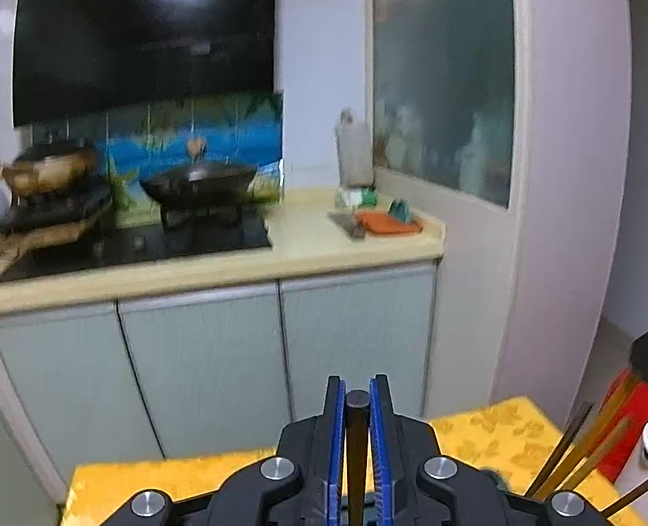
Question: Which is farther away in this picture, the point at (133, 230) or the point at (450, 428)?
Answer: The point at (133, 230).

Question: For this image, determine the depth of the point at (535, 265).
Answer: Approximately 70.7 centimetres.

Question: What's the camera's distance to the point at (189, 56)?
Answer: Approximately 105.0 centimetres.

Question: I'd like to know the distance between the point at (250, 275) and the point at (189, 56).
Answer: Approximately 70.3 centimetres.

Question: Which of the point at (504, 383) and the point at (578, 184) is at the greater distance from the camera?
Answer: The point at (504, 383).

